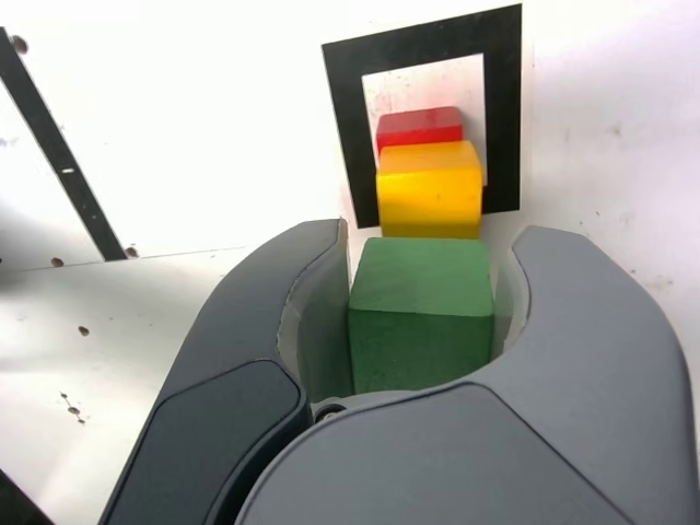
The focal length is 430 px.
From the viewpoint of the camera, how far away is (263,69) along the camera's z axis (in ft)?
0.745

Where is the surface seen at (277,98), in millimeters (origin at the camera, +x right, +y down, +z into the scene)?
(-38, -90, 234)

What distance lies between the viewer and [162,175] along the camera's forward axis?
0.878 ft

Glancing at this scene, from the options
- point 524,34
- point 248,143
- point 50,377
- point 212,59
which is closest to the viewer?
point 524,34

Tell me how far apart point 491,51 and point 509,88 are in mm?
20

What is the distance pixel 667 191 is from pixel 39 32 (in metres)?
0.356

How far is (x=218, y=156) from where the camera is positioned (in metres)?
0.257

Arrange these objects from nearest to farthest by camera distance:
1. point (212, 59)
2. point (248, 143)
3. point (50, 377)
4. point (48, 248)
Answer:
1. point (212, 59)
2. point (248, 143)
3. point (48, 248)
4. point (50, 377)

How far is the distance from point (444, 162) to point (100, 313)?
0.986ft

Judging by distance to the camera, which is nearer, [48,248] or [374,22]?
[374,22]

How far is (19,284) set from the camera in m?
0.334

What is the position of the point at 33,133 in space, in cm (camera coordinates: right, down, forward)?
(-19.5, -8.1, 26.4)

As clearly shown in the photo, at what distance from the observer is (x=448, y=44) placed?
0.210 m

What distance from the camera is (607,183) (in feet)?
0.771

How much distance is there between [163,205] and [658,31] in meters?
0.286

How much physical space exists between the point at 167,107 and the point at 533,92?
0.657 ft

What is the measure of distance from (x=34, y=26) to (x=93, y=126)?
2.16 inches

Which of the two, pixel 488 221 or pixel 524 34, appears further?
pixel 488 221

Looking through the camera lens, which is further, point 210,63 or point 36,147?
point 36,147

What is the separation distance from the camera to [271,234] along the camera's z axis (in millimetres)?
280

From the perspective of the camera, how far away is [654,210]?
24.0 cm

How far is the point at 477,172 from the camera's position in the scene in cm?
16.2

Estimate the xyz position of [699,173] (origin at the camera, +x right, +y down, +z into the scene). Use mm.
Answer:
(189, -48, 226)
